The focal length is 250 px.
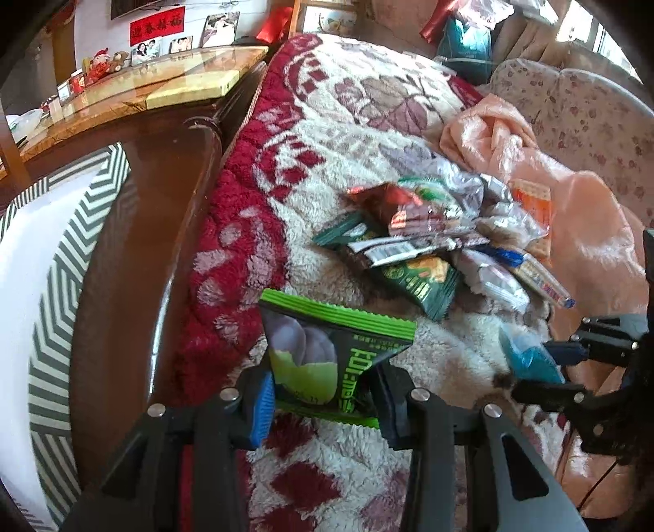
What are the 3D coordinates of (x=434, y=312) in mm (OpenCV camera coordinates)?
(64, 17, 133)

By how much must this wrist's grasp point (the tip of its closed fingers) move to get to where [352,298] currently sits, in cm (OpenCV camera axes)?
(1.7, -2.5, 1.9)

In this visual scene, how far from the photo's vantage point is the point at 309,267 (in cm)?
15.3

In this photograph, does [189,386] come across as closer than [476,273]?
Yes

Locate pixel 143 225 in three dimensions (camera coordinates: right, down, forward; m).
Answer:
(-0.139, -0.044, 0.154)

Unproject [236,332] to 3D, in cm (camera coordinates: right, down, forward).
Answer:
(-5.1, 2.9, 13.8)

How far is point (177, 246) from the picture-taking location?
5.94 inches

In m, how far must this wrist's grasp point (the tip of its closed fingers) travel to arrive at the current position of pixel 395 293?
0.058

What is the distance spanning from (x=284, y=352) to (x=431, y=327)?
106mm

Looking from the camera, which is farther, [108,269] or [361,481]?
[108,269]

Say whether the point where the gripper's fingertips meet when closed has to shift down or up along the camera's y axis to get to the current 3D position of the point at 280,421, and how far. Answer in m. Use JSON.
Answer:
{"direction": "down", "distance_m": 0.038}

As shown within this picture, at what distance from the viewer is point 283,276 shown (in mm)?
152

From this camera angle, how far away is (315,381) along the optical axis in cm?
9.2

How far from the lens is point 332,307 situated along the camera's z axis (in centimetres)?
9.5

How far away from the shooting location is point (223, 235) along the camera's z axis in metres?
0.179

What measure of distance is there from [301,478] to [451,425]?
0.086 metres

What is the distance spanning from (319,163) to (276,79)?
251 millimetres

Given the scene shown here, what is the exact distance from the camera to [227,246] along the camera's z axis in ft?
0.567

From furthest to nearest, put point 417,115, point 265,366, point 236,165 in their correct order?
point 417,115, point 236,165, point 265,366

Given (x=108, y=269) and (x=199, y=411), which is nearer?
(x=199, y=411)

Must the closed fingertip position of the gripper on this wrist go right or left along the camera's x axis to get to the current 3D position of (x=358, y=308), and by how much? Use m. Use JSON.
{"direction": "right", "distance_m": 0.021}

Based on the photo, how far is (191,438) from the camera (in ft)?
0.206

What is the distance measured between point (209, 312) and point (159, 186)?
13.4 cm

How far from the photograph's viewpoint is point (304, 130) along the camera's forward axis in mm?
274

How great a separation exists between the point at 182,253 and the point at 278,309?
0.336ft

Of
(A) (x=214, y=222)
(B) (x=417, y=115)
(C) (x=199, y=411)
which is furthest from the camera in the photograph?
(B) (x=417, y=115)

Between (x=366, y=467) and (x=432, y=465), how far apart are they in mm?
79
